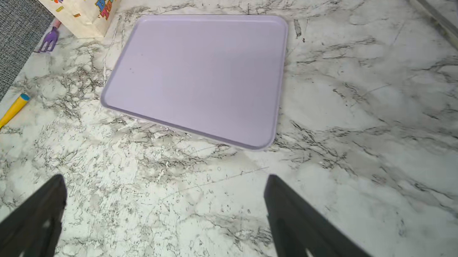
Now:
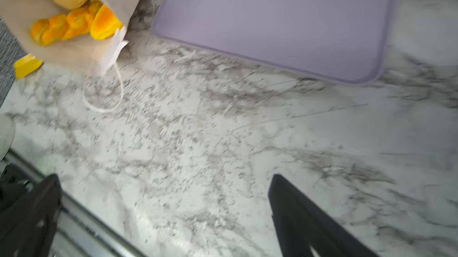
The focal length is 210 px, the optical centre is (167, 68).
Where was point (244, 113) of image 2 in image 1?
[173, 180]
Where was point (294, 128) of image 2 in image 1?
[213, 193]
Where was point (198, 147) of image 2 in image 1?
[133, 218]
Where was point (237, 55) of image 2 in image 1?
[169, 124]
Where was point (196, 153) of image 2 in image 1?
[131, 225]
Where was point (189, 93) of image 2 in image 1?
[128, 162]
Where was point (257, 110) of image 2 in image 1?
[184, 176]
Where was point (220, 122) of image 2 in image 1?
[153, 191]
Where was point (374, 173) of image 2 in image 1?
hidden
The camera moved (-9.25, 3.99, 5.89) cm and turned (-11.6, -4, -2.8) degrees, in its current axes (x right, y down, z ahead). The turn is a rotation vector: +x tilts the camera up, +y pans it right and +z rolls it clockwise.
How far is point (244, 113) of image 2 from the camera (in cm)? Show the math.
Match in image 1: (173, 180)
Lens distortion: small, but non-square pixels can throw off triangulation
Depth by eye ≈ 33.5 cm
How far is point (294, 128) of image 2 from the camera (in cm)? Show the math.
Match in image 1: (213, 193)
Lens distortion: small, but non-square pixels can throw off triangulation
Depth by eye ≈ 30.1 cm
